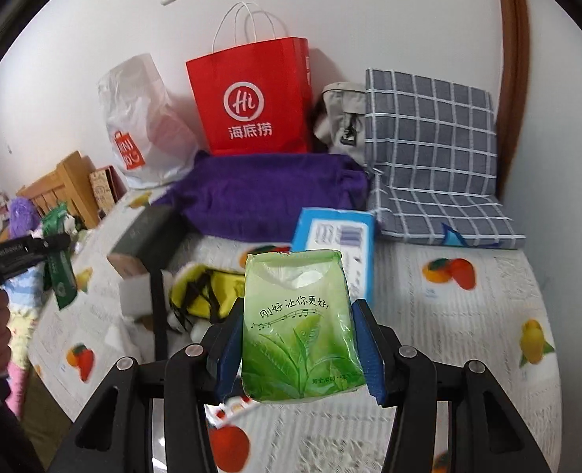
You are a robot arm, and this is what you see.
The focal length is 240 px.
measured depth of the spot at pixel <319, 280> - 11 cm
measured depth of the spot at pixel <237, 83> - 39 cm
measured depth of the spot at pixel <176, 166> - 50 cm
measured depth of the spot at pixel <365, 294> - 21 cm
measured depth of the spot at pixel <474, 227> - 28 cm
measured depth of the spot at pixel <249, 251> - 34 cm
